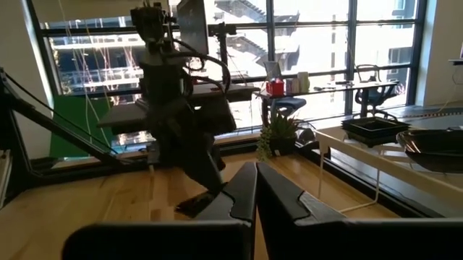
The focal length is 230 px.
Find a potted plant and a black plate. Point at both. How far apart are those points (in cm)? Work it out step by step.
Potted plant: pixel (277, 138), depth ~ 66.5 cm
Black plate: pixel (432, 146), depth ~ 22.7 cm
Gap across the image ~ 7.5 cm
Depth gap = 66.5 - 22.7 = 43.8 cm
Distance = sqrt(gap across the image**2 + depth gap**2) = sqrt(7.5**2 + 43.8**2) = 44.4 cm
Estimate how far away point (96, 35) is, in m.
3.015
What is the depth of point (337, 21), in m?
3.585
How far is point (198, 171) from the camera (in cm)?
31.4
